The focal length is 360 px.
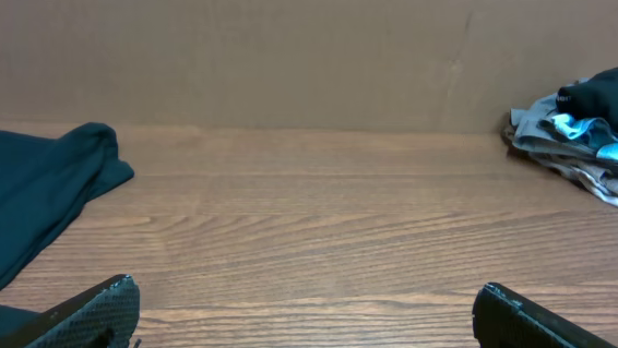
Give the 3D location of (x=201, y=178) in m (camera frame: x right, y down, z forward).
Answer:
(-0.138, 0.005, 0.456)

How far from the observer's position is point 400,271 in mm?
346

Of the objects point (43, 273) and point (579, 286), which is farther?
point (579, 286)

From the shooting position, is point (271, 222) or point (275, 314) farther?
point (271, 222)

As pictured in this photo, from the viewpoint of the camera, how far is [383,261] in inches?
14.00

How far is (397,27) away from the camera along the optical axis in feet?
1.822

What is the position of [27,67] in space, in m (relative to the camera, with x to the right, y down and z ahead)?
(-0.407, -0.155, 0.507)

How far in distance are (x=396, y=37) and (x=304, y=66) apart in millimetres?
156

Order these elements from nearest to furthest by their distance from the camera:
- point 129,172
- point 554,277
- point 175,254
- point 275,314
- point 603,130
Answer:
point 275,314
point 175,254
point 554,277
point 129,172
point 603,130

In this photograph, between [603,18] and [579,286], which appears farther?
[603,18]

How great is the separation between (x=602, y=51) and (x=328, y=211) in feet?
2.018

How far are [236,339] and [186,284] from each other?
0.072m

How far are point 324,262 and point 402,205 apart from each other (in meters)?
0.149

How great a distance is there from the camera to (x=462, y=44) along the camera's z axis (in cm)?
58.6

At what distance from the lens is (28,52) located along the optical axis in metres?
0.497

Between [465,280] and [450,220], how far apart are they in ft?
0.323

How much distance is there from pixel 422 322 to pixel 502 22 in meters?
0.520

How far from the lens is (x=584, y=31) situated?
0.608m

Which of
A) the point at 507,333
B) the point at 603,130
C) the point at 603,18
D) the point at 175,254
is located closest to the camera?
the point at 507,333

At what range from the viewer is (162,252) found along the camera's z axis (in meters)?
0.337

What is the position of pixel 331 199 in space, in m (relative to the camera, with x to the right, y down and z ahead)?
(0.028, 0.031, 0.445)

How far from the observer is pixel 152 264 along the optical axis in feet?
1.056

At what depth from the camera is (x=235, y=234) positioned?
370 millimetres
